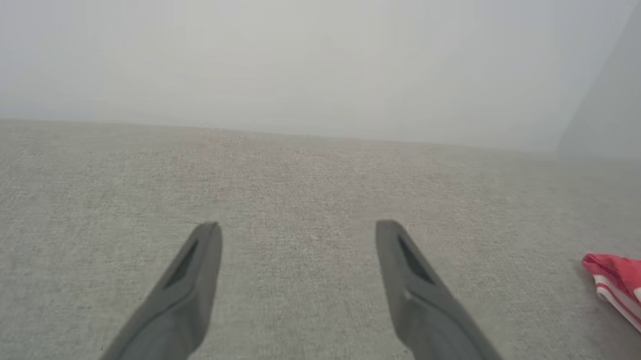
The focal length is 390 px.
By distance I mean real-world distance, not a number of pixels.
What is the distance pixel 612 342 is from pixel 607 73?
0.616 meters

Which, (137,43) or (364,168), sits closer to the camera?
(364,168)

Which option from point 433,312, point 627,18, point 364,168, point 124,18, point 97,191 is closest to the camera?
point 433,312

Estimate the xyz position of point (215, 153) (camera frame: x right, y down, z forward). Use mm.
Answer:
(-87, -23, 319)

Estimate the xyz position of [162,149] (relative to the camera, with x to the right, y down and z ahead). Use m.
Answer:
(-0.130, -0.025, 0.312)

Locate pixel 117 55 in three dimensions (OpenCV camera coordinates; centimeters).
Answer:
(-24.9, -15.3, 45.8)

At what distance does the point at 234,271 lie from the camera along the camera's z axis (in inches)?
8.32

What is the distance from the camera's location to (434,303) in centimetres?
7.5

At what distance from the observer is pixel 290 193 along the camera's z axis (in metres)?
0.281

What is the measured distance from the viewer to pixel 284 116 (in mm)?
558

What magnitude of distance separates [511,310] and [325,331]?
0.110 metres

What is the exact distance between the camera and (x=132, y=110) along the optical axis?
498 millimetres

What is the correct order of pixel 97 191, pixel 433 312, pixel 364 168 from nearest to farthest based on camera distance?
1. pixel 433 312
2. pixel 97 191
3. pixel 364 168

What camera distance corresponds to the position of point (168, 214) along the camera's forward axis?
0.799 feet

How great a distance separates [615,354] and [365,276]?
5.47 inches

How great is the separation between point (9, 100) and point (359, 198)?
1.511 ft

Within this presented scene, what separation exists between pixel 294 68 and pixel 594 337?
432mm

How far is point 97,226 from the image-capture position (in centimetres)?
22.7

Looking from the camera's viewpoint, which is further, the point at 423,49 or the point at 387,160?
the point at 423,49

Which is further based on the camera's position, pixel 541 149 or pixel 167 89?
pixel 541 149

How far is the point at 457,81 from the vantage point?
23.60 inches

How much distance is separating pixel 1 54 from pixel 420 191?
494 millimetres

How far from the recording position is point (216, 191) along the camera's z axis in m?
0.271
